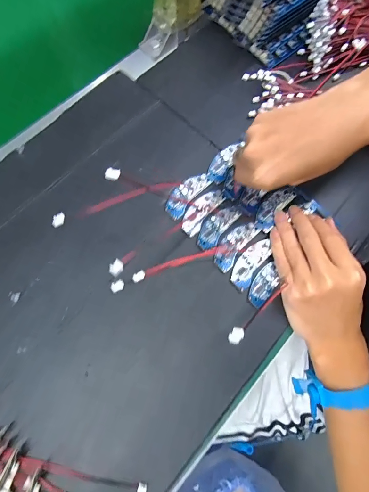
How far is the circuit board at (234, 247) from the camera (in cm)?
31.9
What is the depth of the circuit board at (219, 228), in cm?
32.4
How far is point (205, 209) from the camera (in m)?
0.329
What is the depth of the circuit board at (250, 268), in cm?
31.6
